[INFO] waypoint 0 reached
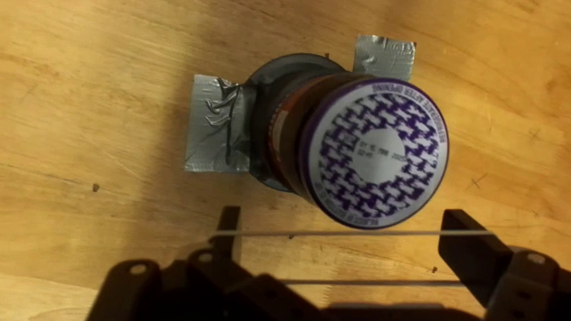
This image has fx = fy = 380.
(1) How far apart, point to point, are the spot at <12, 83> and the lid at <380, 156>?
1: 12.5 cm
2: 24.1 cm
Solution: 2: 24.1 cm
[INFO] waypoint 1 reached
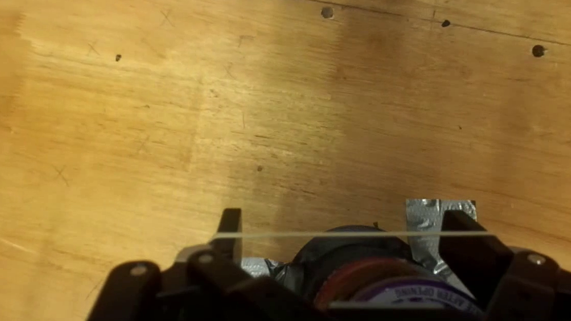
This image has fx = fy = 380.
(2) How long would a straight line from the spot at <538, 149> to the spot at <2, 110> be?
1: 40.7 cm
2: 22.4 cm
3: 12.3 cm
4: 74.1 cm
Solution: 1: 40.7 cm
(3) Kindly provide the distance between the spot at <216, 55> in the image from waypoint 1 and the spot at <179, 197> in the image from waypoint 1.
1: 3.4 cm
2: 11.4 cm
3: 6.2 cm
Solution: 2: 11.4 cm
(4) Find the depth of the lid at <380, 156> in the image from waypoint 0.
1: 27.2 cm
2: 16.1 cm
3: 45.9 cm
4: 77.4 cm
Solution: 2: 16.1 cm
